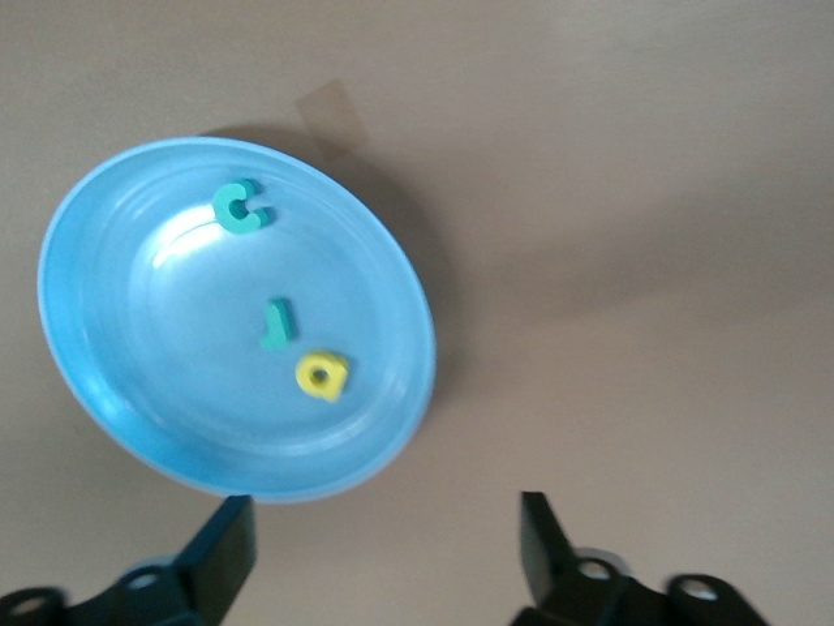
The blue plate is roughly 7.7 in across.
